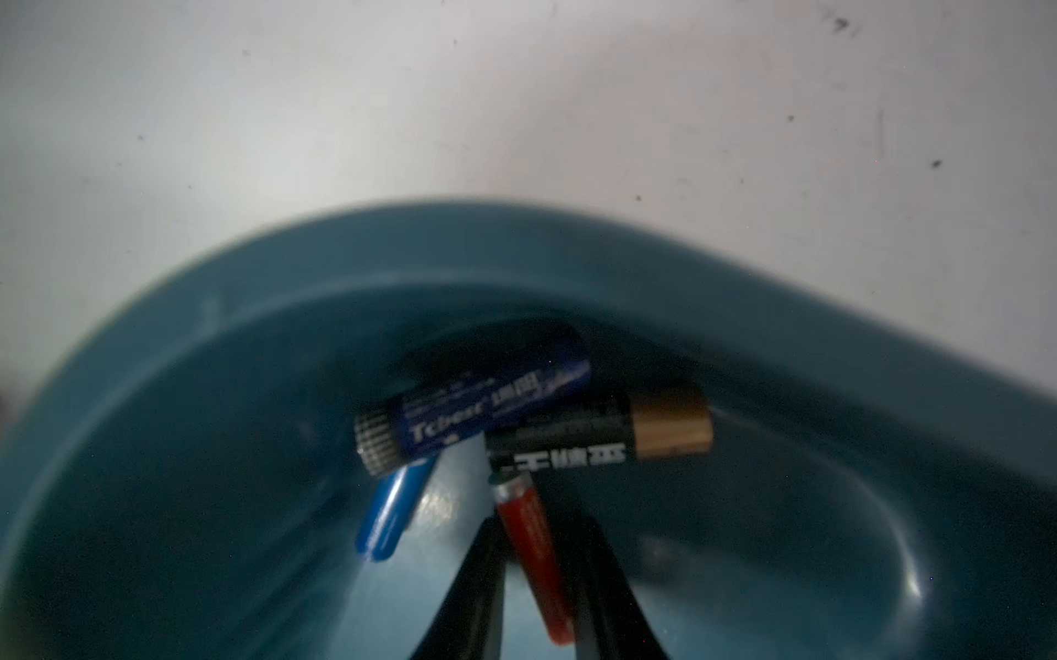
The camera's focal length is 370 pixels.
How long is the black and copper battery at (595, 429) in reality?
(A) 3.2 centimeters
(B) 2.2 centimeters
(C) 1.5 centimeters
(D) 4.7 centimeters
D

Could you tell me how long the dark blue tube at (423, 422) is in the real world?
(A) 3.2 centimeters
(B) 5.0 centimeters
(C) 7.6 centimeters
B

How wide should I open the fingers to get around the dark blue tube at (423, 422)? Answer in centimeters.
1.1 centimeters.

